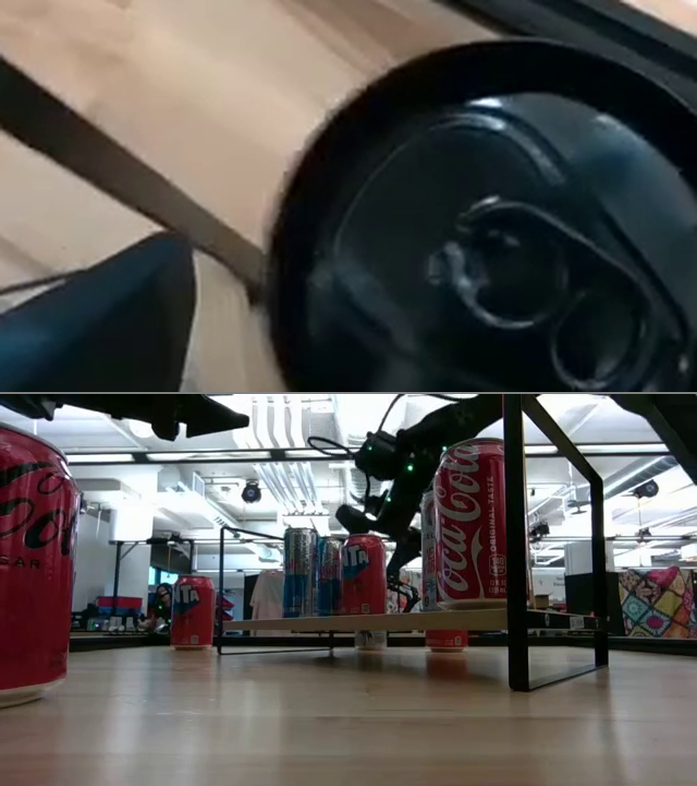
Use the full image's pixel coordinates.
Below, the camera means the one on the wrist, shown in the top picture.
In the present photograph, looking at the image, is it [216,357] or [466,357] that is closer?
[466,357]

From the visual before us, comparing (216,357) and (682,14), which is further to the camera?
(682,14)

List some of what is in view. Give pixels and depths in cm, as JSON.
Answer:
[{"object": "black-topped can", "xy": [513, 289], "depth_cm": 8.9}]

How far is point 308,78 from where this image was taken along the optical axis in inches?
10.58

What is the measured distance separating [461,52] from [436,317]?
1.17 inches

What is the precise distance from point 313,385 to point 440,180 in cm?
2.6

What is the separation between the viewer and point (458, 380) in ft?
0.29

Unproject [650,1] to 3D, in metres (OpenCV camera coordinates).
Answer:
(0.090, -0.058, 0.240)

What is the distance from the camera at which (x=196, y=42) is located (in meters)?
0.28

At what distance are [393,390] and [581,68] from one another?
0.134 ft

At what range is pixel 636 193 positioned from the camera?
9.0 centimetres

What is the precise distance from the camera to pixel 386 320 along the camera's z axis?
0.301 ft

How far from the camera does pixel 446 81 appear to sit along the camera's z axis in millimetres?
95

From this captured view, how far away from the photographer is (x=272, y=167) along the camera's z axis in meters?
0.26

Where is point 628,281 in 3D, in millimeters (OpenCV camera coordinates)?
(29, 9, 87)

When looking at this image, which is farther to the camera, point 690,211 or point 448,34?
point 448,34

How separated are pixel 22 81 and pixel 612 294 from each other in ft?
0.28

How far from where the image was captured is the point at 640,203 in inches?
3.52
